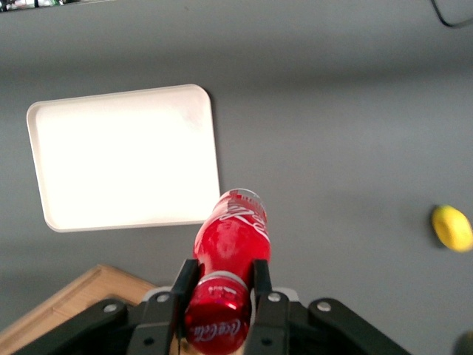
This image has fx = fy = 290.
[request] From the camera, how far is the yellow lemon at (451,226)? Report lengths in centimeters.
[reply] 51.2 cm
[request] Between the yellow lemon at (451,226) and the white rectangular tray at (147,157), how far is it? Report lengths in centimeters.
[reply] 58.5 cm
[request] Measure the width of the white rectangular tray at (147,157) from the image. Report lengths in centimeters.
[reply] 37.4 cm
